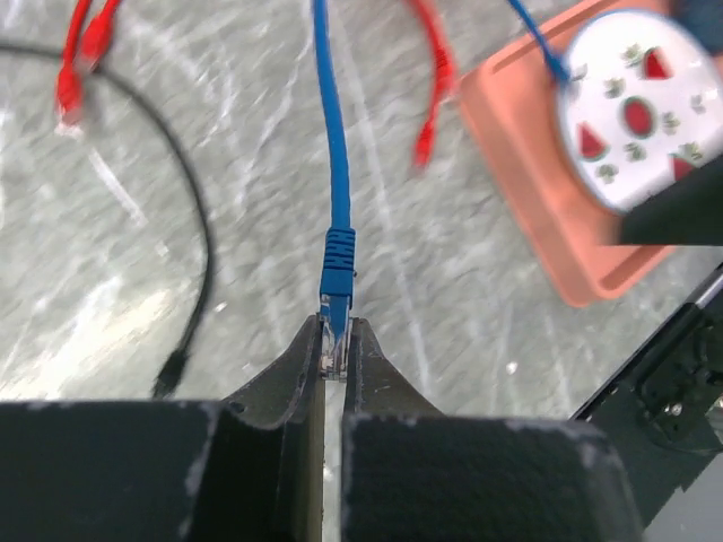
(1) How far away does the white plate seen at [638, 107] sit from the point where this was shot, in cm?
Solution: 40.8 cm.
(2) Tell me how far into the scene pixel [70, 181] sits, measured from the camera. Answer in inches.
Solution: 11.7 in.
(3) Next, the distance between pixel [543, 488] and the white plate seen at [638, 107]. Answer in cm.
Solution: 48.3 cm.
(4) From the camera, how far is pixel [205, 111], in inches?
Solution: 12.8 in.
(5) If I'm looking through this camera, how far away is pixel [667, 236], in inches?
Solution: 7.4 in.
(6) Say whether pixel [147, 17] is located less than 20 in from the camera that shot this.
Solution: Yes.
